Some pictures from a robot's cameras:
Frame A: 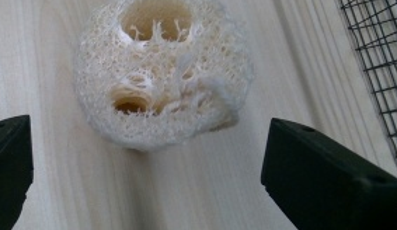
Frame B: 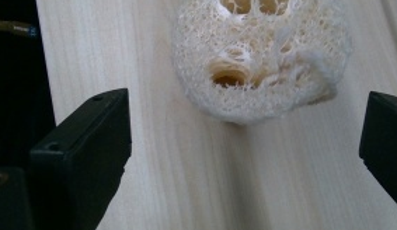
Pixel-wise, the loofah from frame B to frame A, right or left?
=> left
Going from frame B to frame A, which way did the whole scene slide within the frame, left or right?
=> left
